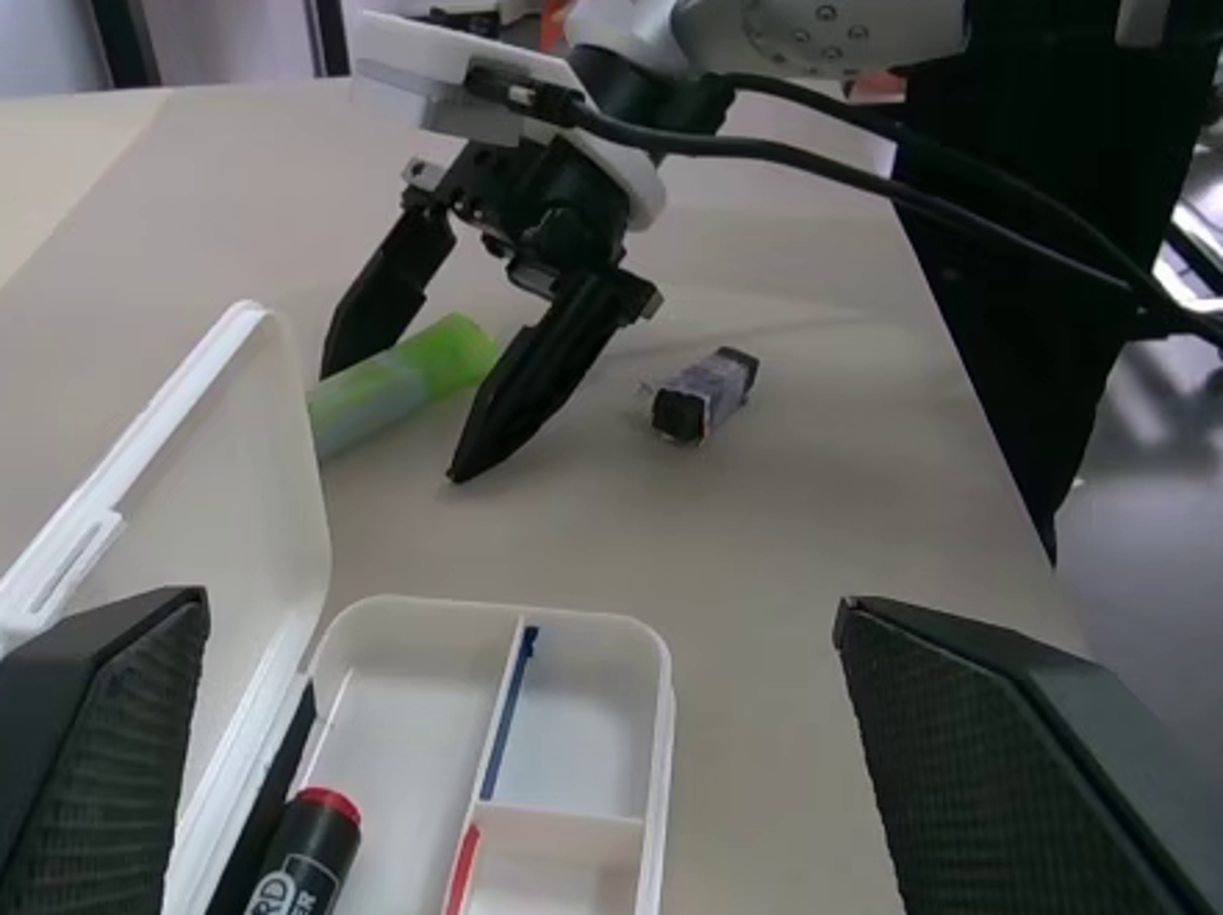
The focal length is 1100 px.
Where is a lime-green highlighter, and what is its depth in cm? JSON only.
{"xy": [447, 359], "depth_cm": 35.0}
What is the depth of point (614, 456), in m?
0.322
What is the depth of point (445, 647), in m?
0.257
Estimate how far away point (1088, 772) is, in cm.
6.5
